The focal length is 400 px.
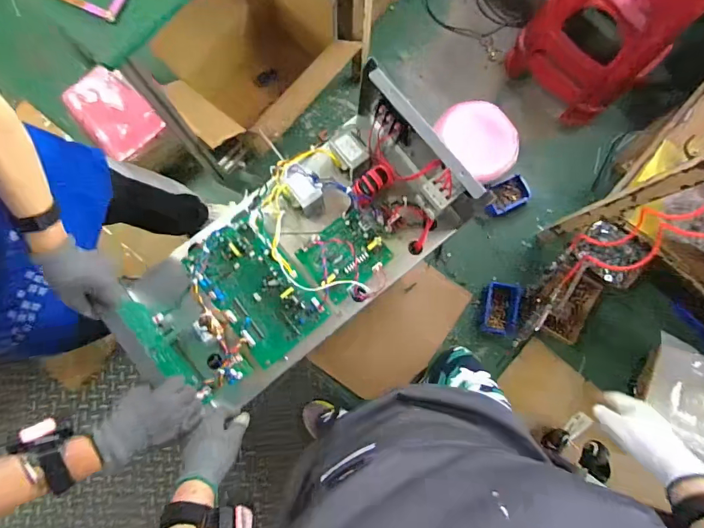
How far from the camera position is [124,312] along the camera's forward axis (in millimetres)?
659

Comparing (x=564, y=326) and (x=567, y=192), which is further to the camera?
(x=567, y=192)

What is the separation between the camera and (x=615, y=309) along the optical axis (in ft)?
4.43

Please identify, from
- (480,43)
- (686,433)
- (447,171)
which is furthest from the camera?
(480,43)

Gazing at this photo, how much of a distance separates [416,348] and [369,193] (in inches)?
28.95

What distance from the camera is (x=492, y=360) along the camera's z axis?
1338 mm

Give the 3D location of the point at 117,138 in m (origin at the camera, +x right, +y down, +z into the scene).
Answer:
(-0.748, -0.400, 1.291)

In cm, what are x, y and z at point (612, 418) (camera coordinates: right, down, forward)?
(35.2, 20.9, 54.6)

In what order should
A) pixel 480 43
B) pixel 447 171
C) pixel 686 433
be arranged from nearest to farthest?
pixel 447 171 < pixel 686 433 < pixel 480 43

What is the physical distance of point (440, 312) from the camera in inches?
53.53

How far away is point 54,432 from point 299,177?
1.795ft

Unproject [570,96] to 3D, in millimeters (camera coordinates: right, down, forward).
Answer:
(753, -576, 1394)

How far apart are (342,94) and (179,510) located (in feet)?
4.46

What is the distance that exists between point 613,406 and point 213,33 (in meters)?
1.40

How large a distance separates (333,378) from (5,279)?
0.89 m

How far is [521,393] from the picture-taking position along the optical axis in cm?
132.8

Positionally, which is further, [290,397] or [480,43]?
[480,43]

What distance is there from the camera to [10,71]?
5.074ft

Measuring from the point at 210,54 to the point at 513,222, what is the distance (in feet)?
3.78

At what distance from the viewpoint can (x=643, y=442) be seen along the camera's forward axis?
0.49m

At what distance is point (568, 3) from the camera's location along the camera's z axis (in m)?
1.21

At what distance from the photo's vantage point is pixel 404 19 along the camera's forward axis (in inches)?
61.12

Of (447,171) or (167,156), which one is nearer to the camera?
(447,171)
